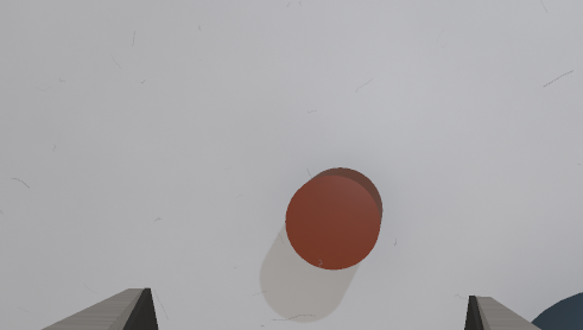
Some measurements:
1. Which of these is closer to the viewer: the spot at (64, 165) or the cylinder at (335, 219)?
The cylinder at (335, 219) is the nearer one.
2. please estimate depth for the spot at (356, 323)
I'd estimate 20.7 cm.
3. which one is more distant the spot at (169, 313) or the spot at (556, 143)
My answer is the spot at (169, 313).
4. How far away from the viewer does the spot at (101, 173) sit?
The spot at (101, 173) sits about 22.1 cm away.
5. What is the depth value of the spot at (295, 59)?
It's roughly 20.1 cm from the lens.
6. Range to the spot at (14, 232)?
The camera is 23.0 cm from the spot at (14, 232).
